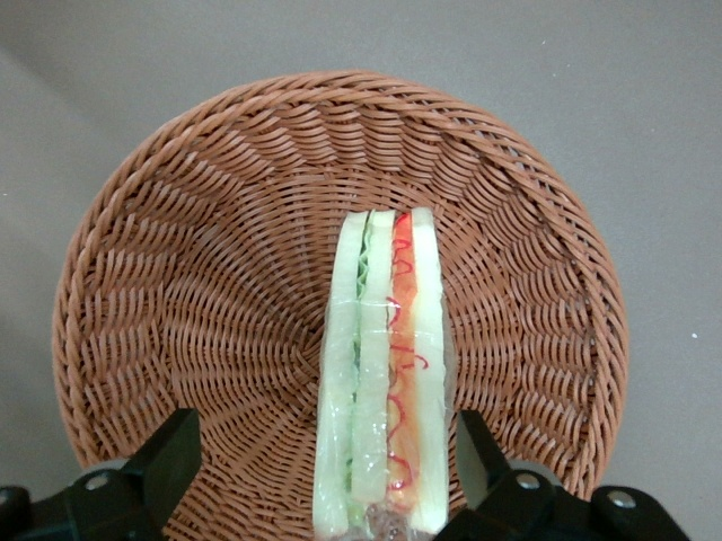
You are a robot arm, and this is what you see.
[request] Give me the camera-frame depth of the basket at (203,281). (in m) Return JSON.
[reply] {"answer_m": 0.261}
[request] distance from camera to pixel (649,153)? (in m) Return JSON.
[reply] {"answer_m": 0.251}
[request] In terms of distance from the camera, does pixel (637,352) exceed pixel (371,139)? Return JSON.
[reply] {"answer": true}
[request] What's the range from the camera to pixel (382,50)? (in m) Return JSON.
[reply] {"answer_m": 0.251}
